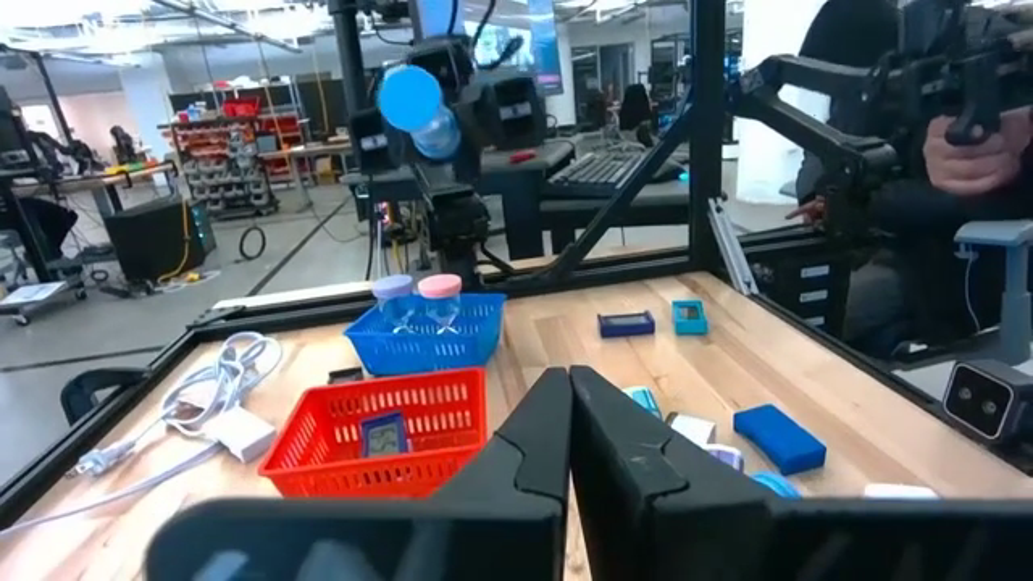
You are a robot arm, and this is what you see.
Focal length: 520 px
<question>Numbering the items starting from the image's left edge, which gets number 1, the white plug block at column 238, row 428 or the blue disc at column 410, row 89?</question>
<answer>The white plug block</answer>
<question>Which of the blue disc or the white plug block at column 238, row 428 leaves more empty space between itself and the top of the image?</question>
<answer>The white plug block</answer>
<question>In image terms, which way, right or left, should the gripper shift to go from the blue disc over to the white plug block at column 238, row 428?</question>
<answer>Left</answer>
